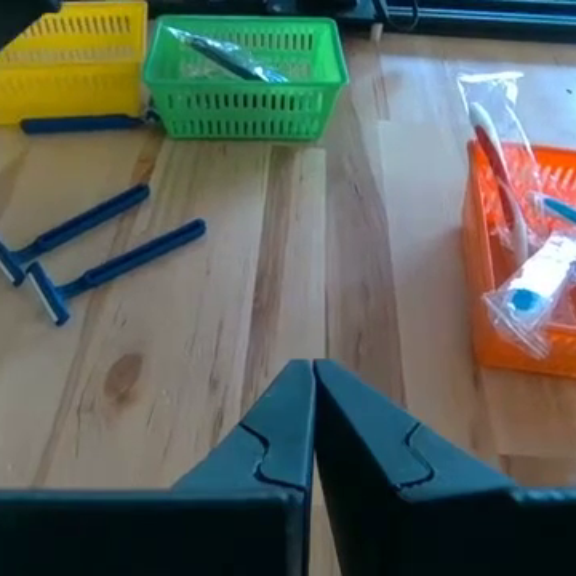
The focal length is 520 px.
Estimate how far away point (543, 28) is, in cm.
55.6
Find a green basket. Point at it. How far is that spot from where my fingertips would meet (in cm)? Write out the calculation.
Where the fingertips would meet: pixel (318, 376), depth ≈ 10.9 cm
Green basket: pixel (224, 106), depth ≈ 39.8 cm
Forward = object depth − fingertip depth = 39.8 − 10.9 = 28.9 cm
Right of the fingertips ≈ -4.4 cm
Down from the fingertips ≈ -15.9 cm
Straight-line distance = √(forward² + right² + down²) = √(28.9² + (-4.4)² + (-15.9)²) = 33.3 cm
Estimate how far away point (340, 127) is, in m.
0.445
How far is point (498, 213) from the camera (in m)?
0.314
